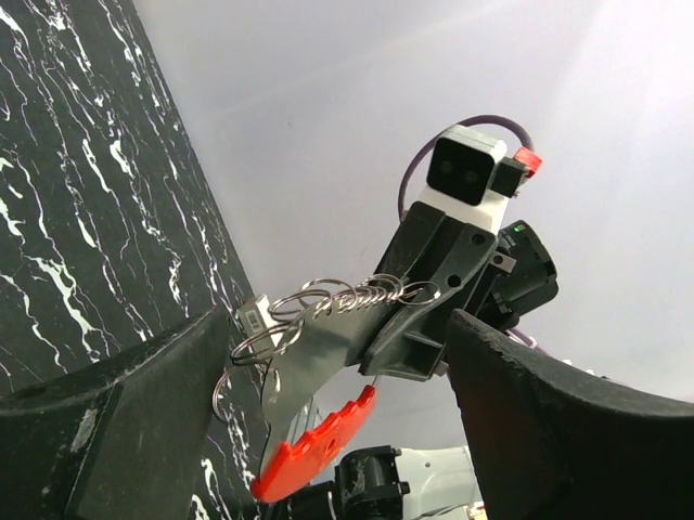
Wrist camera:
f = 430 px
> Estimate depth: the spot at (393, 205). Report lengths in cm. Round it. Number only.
73
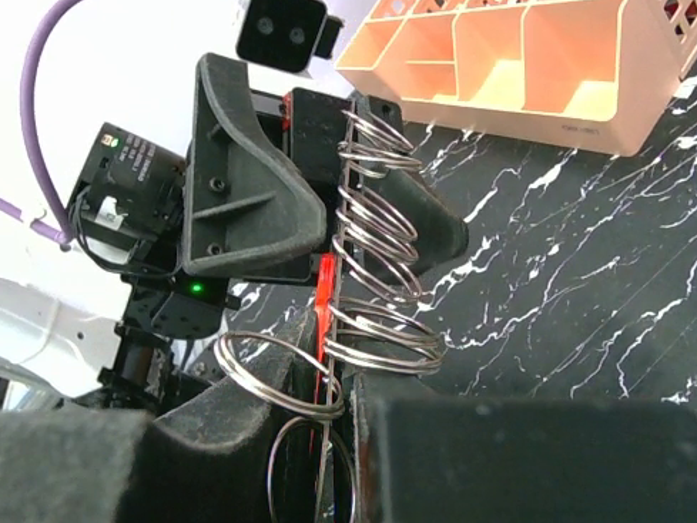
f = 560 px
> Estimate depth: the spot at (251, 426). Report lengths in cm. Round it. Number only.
7
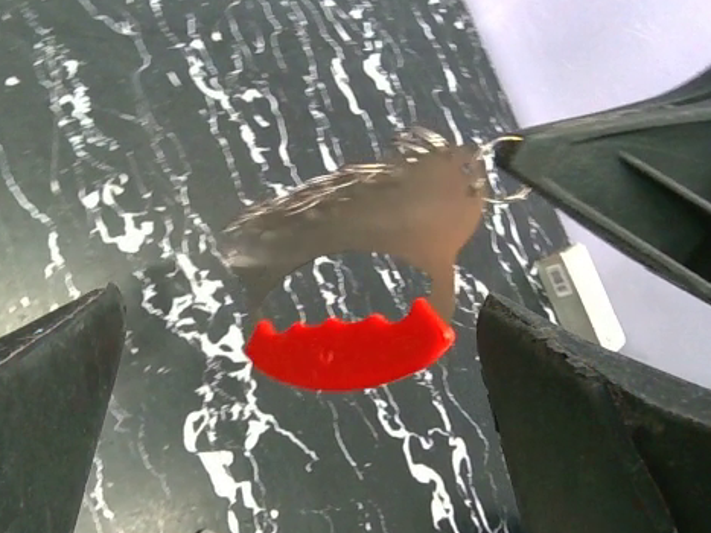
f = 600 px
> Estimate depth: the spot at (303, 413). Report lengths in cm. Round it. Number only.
37
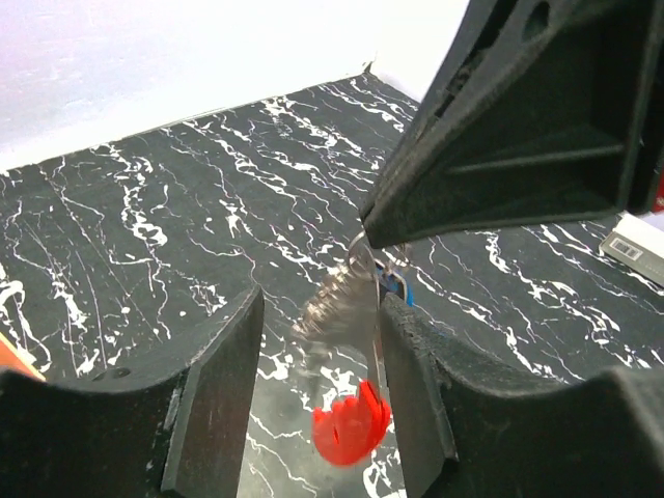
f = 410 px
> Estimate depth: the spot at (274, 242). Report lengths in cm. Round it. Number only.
44
